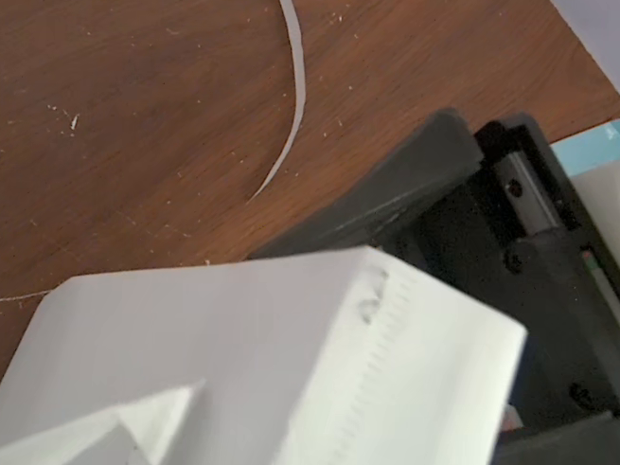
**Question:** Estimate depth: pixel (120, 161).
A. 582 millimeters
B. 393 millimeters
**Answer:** B. 393 millimeters

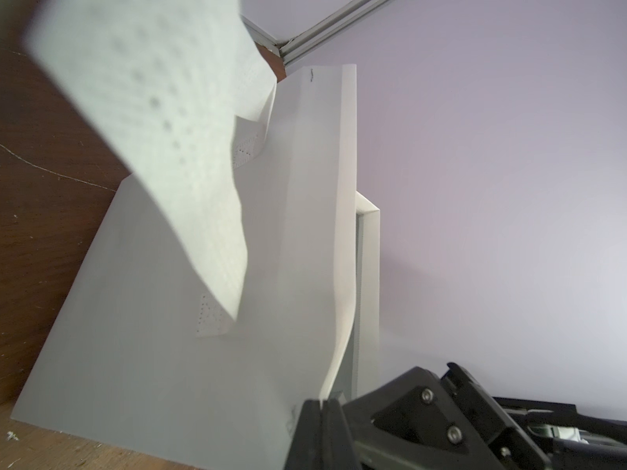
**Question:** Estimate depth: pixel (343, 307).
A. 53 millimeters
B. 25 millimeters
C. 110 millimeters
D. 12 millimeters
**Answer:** C. 110 millimeters

